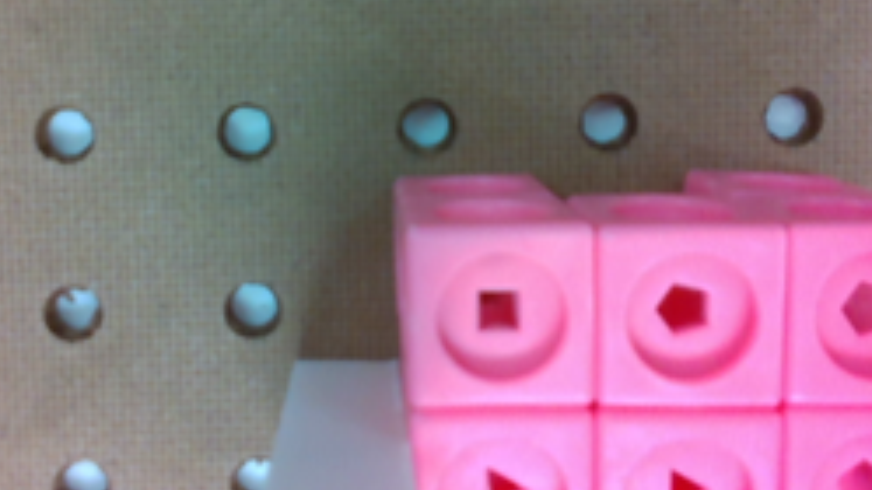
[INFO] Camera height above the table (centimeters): 14.8
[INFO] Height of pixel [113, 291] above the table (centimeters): 0.0
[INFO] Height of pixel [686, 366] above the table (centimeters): 3.9
